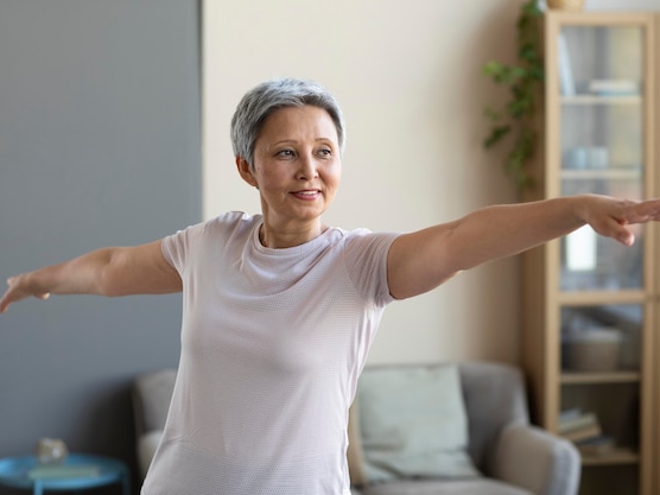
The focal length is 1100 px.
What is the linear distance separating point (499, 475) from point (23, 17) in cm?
249

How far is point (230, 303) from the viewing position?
1.80 metres

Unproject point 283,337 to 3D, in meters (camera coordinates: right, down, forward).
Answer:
(-0.07, 0.14, 1.72)

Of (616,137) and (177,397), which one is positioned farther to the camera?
(616,137)

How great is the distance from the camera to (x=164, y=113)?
4.27m

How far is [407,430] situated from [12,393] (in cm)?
150

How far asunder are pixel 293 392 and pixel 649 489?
3058 millimetres

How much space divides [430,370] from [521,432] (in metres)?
0.43

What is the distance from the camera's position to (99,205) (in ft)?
13.8

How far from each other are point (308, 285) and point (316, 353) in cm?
11

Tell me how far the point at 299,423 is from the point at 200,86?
9.08 feet

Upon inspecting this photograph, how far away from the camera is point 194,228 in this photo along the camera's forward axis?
79.1 inches

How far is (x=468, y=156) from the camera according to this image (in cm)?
451

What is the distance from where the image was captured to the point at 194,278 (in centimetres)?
190

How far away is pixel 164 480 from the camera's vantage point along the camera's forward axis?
182 cm

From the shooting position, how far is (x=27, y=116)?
4.15 meters

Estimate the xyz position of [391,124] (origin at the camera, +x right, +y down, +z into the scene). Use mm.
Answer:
(246, -497, 4436)

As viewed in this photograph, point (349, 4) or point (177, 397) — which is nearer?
point (177, 397)

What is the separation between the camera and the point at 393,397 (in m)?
4.20

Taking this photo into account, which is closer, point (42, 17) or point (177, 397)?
point (177, 397)

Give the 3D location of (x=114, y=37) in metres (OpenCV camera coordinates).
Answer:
(-0.82, -0.80, 4.22)
